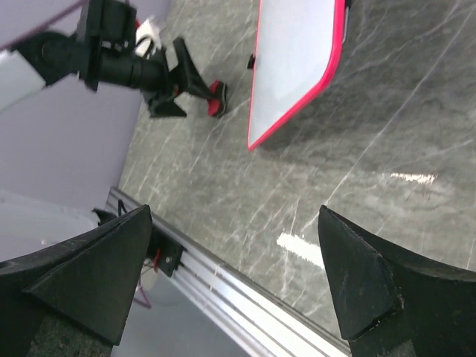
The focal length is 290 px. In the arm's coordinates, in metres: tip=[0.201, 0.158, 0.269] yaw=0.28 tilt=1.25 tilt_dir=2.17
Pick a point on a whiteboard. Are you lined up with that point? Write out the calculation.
Whiteboard: pixel (300, 33)
Spot straight below the gripper: (396, 233)
Error right in the image ≈ -0.018 m
Error up in the image ≈ 0.183 m
Image right, in the arm's axes = (cos(yaw), sin(yaw)) = (cos(0.28), sin(0.28)) = (0.961, 0.276)
Image up, in the arm's axes = (-sin(yaw), cos(yaw)) = (-0.276, 0.961)
Move = error right × image right + error up × image up = -0.018 × (0.961, 0.276) + 0.183 × (-0.276, 0.961) = (-0.068, 0.171) m
New position = tip + move = (0.201, 0.158) + (-0.068, 0.171) = (0.133, 0.329) m
Distance to move = √((-0.068)² + 0.171²) = 0.184 m
Lined up (within 0.02 m)? 0.184 ≥ 0.02, so no
